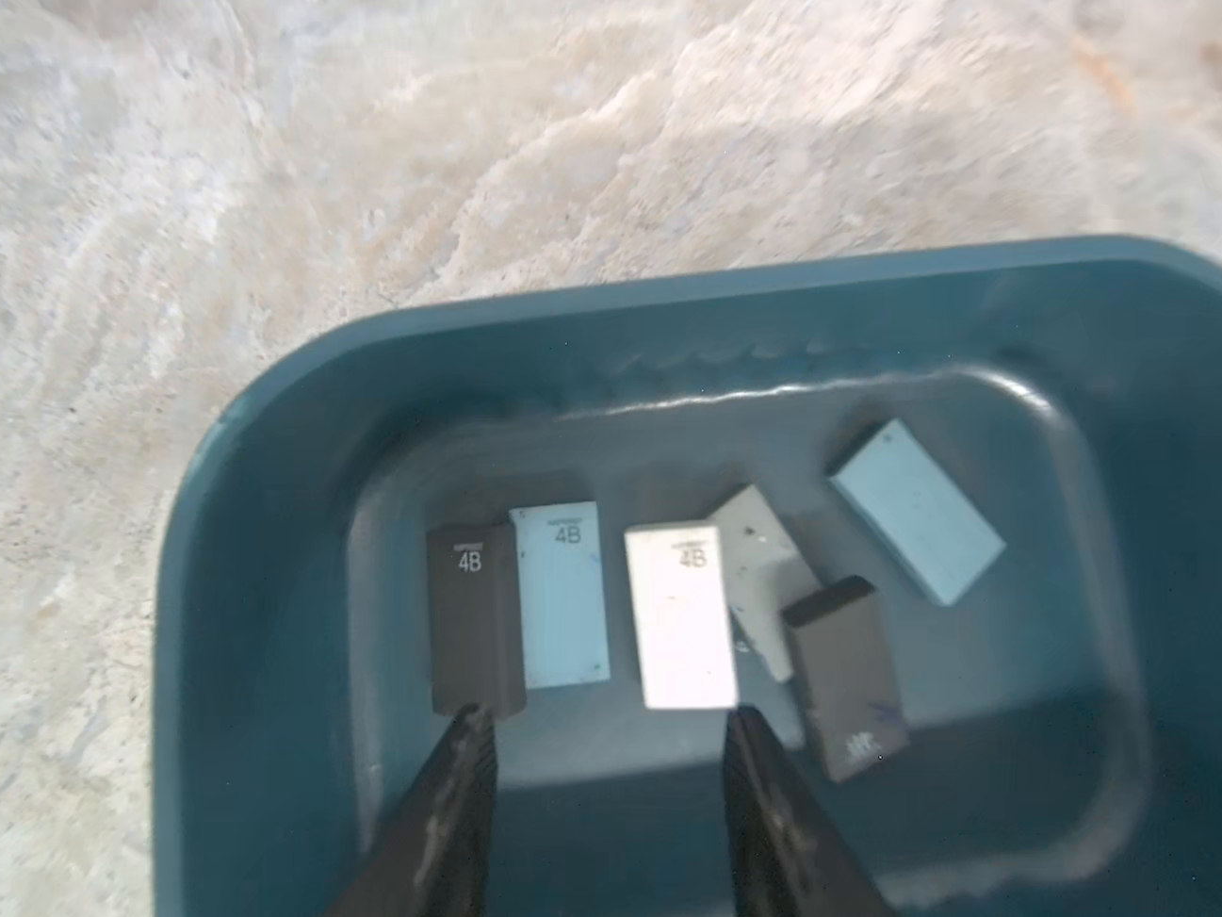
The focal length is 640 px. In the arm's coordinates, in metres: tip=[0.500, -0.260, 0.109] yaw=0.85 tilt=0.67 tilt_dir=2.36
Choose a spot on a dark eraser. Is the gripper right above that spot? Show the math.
Dark eraser: pixel (471, 556)
Spot straight below the gripper: (602, 631)
Error right in the picture ≈ -0.034 m
Error up in the picture ≈ 0.019 m
Picture right, in the arm's axes = (cos(yaw), sin(yaw)) = (cos(0.85), sin(0.85)) = (0.660, 0.751)
Picture up, in the arm's axes = (-sin(yaw), cos(yaw)) = (-0.751, 0.660)
Move = error right × picture right + error up × picture up = -0.034 × (0.660, 0.751) + 0.019 × (-0.751, 0.660) = (-0.037, -0.013) m
New position = tip + move = (0.500, -0.260) + (-0.037, -0.013) = (0.463, -0.273) m
Length of the move = √((-0.037)² + (-0.013)²) = 0.039 m
Lined up (within 0.02 m)? 0.039 ≥ 0.02, so no
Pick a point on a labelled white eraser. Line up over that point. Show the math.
Labelled white eraser: pixel (672, 552)
Spot straight below the gripper: (602, 631)
Error right in the picture ≈ 0.018 m
Error up in the picture ≈ 0.020 m
Picture right, in the arm's axes = (cos(yaw), sin(yaw)) = (cos(0.85), sin(0.85)) = (0.660, 0.751)
Picture up, in the arm's axes = (-sin(yaw), cos(yaw)) = (-0.751, 0.660)
Move = error right × picture right + error up × picture up = 0.018 × (0.660, 0.751) + 0.020 × (-0.751, 0.660) = (-0.003, 0.027) m
New position = tip + move = (0.500, -0.260) + (-0.003, 0.027) = (0.497, -0.233) m
Length of the move = √((-0.003)² + 0.027²) = 0.027 m
Already lined up (within 0.02 m)? 0.027 ≥ 0.02, so no
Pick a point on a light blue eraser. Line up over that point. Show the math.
Light blue eraser: pixel (899, 489)
Spot straight below the gripper: (602, 631)
Error right in the picture ≈ 0.084 m
Error up in the picture ≈ 0.034 m
Picture right, in the arm's axes = (cos(yaw), sin(yaw)) = (cos(0.85), sin(0.85)) = (0.660, 0.751)
Picture up, in the arm's axes = (-sin(yaw), cos(yaw)) = (-0.751, 0.660)
Move = error right × picture right + error up × picture up = 0.084 × (0.660, 0.751) + 0.034 × (-0.751, 0.660) = (0.030, 0.086) m
New position = tip + move = (0.500, -0.260) + (0.030, 0.086) = (0.530, -0.174) m
Length of the move = √(0.030² + 0.086²) = 0.091 m
Already lined up (within 0.02 m)? 0.091 ≥ 0.02, so no
